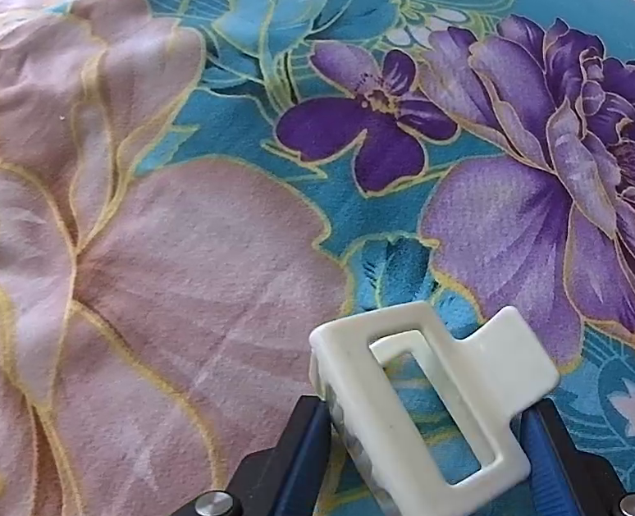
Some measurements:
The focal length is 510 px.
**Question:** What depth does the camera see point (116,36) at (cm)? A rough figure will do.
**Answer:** 19 cm from the camera.

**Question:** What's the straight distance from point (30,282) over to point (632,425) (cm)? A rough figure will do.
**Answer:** That's roughly 19 cm.

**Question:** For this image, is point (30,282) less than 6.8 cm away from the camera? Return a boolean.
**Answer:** False

